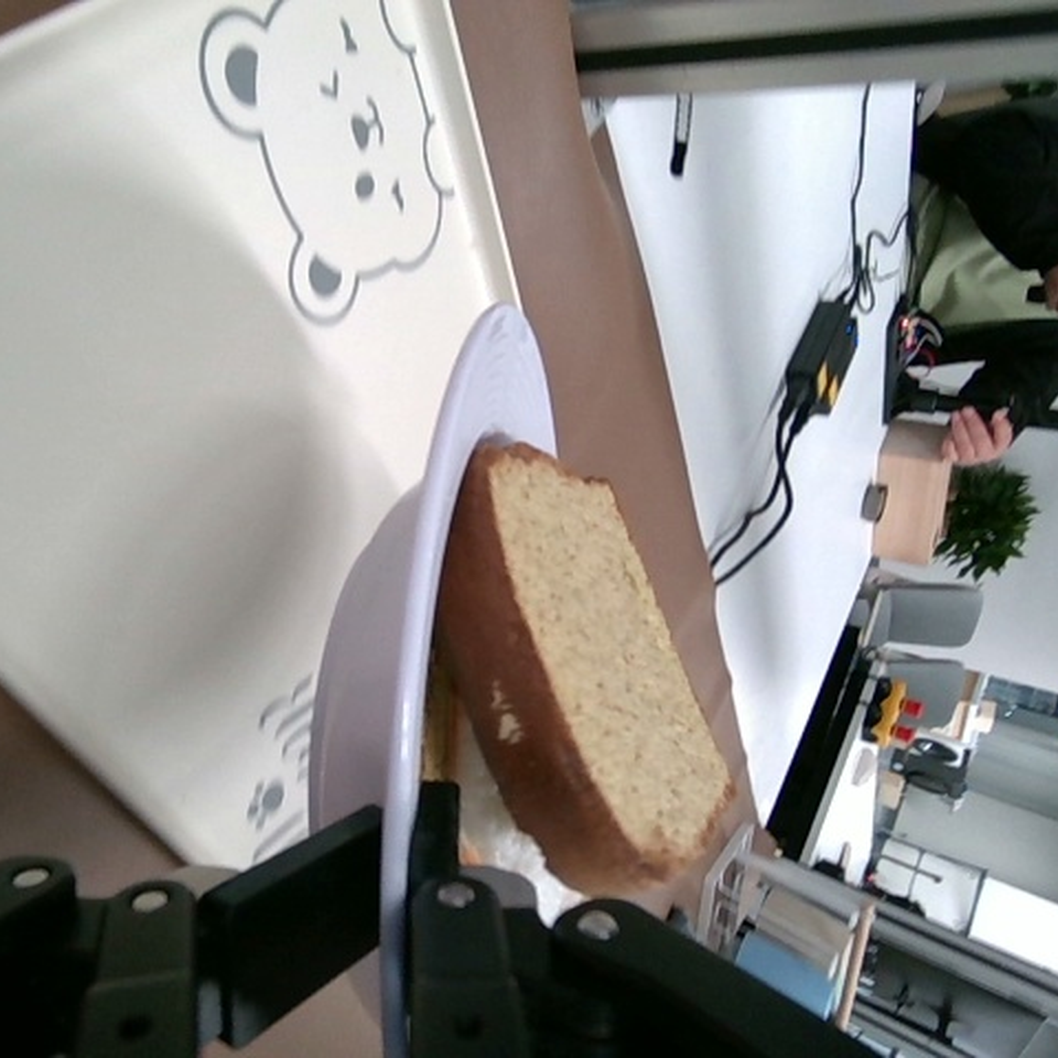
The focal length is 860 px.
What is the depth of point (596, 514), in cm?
21.1
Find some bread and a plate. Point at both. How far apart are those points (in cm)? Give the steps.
Bread: pixel (554, 644), depth ≈ 17.0 cm
Plate: pixel (369, 710), depth ≈ 15.6 cm
Difference across the image ≈ 3.7 cm
Depth difference = 17.0 - 15.6 = 1.4 cm
Straight-line distance = sqrt(difference across the image^2 + depth difference^2) = sqrt(3.7^2 + 1.4^2) = 4.0 cm
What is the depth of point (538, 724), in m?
0.163
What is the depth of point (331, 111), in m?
0.296
